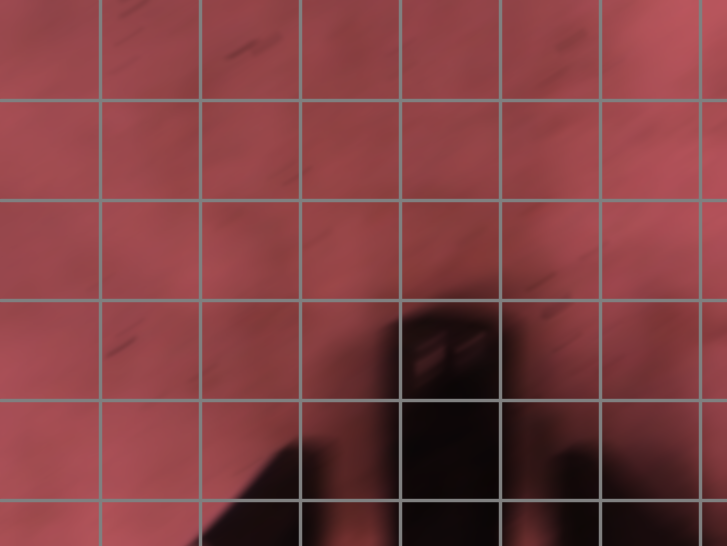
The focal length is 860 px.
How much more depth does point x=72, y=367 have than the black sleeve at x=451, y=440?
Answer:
About 0.025 metres.
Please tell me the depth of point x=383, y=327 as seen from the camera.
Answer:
About 0.132 metres.
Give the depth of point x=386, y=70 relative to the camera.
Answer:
About 0.127 metres.
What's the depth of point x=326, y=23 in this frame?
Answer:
About 0.127 metres.
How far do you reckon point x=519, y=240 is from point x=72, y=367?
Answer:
About 0.074 metres.
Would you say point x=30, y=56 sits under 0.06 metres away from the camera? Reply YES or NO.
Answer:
NO.
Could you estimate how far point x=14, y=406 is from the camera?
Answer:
About 0.144 metres.
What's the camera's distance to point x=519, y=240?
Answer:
About 0.127 metres.
